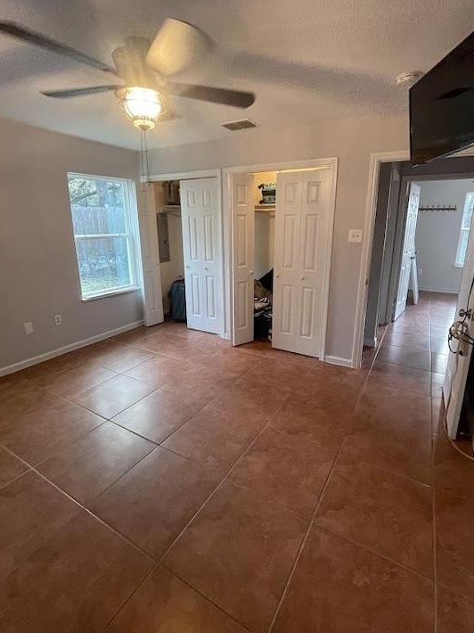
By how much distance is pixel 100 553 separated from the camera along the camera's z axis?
5.03 ft

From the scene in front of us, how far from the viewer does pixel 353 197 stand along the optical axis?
283cm

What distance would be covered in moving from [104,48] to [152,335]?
3.18 metres

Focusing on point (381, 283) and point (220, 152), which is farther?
point (381, 283)

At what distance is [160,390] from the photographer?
2.90 meters

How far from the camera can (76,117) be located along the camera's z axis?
273cm

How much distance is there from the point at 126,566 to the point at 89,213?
3615 mm

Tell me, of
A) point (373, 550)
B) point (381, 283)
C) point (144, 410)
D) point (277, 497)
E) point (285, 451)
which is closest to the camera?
point (373, 550)

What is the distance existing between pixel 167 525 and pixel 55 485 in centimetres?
76

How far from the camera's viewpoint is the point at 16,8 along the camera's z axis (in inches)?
52.4

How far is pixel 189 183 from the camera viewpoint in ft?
12.5

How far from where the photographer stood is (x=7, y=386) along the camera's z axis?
301 centimetres

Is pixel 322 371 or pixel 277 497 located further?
pixel 322 371

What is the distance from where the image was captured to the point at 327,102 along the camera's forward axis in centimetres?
228

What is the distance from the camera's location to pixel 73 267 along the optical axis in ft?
12.0

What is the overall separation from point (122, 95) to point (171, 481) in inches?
87.9

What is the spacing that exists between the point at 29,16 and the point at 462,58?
1.97 metres

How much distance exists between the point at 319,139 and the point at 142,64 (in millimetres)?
2000

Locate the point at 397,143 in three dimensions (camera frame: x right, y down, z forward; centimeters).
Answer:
(141, -152, 252)

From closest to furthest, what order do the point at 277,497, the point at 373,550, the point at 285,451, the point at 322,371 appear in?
the point at 373,550, the point at 277,497, the point at 285,451, the point at 322,371

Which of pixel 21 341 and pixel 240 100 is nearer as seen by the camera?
pixel 240 100

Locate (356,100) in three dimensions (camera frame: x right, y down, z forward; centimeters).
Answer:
(93, -168, 223)

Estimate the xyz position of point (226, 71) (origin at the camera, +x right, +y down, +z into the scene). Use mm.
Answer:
(-60, -1530, 1810)
